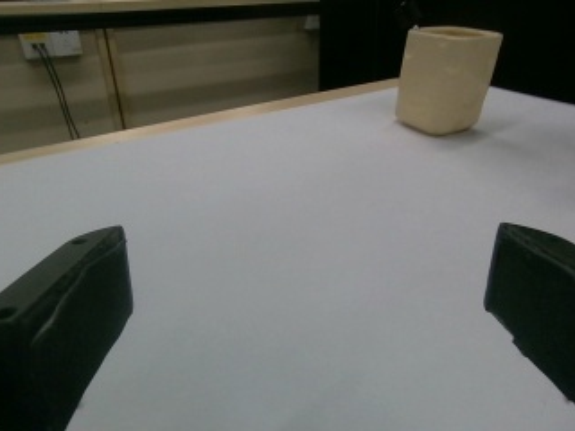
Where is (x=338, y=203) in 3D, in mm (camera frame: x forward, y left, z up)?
(329, -42, 10)

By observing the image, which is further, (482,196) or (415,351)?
(482,196)

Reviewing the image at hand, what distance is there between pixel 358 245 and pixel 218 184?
0.144m

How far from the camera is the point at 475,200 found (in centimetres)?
34.2

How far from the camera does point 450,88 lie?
1.421 feet

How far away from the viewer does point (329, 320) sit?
22.1cm

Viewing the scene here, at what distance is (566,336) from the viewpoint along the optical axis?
0.246 feet

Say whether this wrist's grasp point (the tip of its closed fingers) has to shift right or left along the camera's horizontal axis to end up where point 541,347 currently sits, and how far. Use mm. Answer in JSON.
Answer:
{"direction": "right", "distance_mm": 47}

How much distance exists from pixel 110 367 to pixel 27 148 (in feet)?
4.518

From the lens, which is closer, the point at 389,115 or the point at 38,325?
the point at 38,325

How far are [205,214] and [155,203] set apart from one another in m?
0.046

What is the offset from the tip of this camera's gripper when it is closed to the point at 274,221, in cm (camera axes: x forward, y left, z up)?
(19.0, 1.5, 0.3)

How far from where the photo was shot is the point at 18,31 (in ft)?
2.841

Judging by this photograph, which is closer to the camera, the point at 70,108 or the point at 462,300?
the point at 462,300

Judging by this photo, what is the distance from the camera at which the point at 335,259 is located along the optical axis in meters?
0.268

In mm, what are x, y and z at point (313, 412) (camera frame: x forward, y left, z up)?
(175, -11, -88)

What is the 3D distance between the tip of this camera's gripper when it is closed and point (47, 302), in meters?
0.068

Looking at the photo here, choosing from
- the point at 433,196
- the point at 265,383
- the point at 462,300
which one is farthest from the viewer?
the point at 433,196

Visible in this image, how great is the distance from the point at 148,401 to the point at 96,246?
12.6 centimetres

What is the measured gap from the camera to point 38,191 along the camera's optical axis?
0.333m

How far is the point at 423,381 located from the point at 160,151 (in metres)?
0.334

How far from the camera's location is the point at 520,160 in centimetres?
41.5

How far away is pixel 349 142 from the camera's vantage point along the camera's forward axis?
0.446 meters

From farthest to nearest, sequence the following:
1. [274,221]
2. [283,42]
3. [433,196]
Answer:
[283,42] → [433,196] → [274,221]

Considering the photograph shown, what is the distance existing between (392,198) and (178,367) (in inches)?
8.90

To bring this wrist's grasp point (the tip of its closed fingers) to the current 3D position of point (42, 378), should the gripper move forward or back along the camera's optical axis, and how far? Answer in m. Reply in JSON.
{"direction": "back", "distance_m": 0.054}

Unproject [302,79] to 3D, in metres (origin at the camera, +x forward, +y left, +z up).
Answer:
(1.872, -0.071, 0.650)
